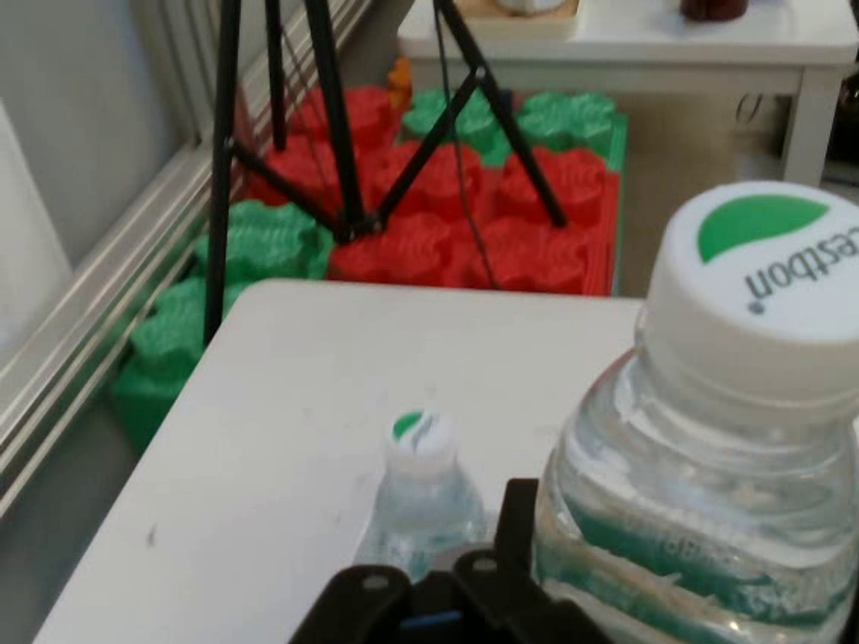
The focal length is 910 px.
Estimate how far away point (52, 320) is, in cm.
84.6
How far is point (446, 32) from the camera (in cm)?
119.2
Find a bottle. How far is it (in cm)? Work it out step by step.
Position in the image: (429, 514)
Endpoints: (380, 485), (483, 512)
Apparent size = √((483 - 380)² + (512 - 485)²) = 106 px
Actual size ≈ 5.3 cm
Distance = focal length × actual size / apparent size = 910 × 5.3 / 106 = 45.5 cm
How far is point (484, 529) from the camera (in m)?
0.45
